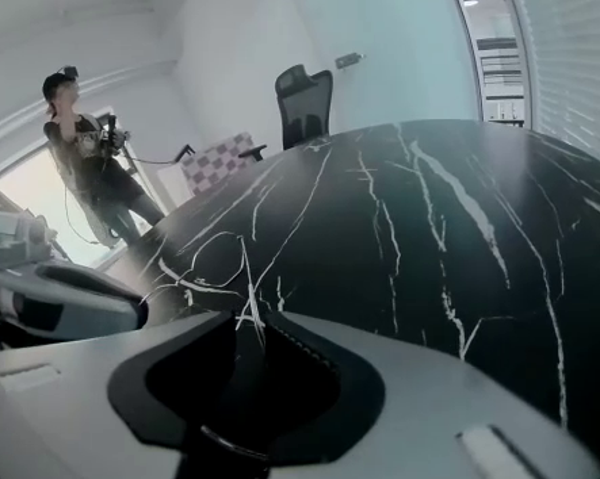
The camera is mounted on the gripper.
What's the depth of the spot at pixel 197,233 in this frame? The camera is 0.30 metres from the spot at pixel 197,233.
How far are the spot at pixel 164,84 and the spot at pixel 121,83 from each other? 0.63 metres or so.
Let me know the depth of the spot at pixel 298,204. Roughly 0.28 metres from the viewpoint.
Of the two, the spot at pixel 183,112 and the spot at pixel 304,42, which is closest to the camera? Pretty sure it's the spot at pixel 304,42.
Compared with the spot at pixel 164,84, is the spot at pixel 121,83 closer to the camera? yes
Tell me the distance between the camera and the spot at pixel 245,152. I'd say 1.41 metres.
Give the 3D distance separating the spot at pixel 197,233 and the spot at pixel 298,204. It comes to 0.17 metres.
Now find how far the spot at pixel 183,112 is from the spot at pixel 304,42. ~2.10 metres
